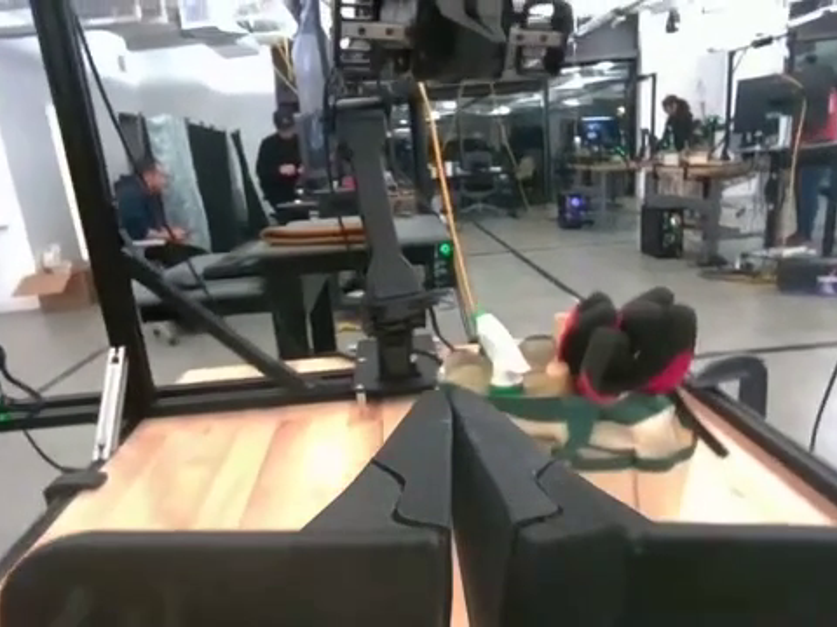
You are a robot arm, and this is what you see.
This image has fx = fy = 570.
Operator: What's your best estimate of how long the glove seen at (625, 347) is? I need it in centimeters.
Robot: 8.8cm
Operator: Do you know how wide the glove seen at (625, 347) is? I need it in centimeters.
Robot: 6.1cm
Operator: Give me the range from the camera to the glove seen at (625, 347). I need it in centimeters.
Robot: 37.8cm
